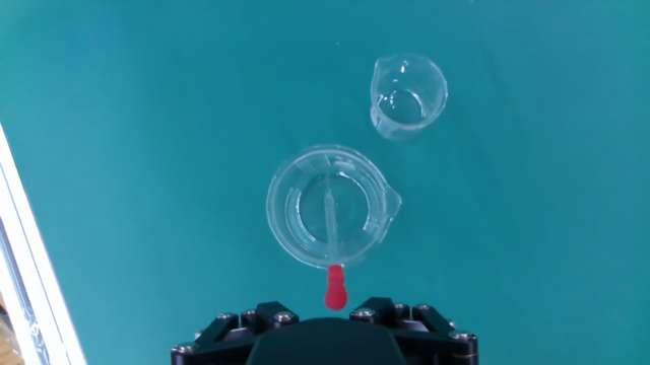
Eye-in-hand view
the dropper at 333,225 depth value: 429 millimetres
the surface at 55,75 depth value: 457 millimetres
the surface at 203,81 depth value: 447 millimetres
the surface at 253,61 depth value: 445 millimetres
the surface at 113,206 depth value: 445 millimetres
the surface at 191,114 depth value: 445 millimetres
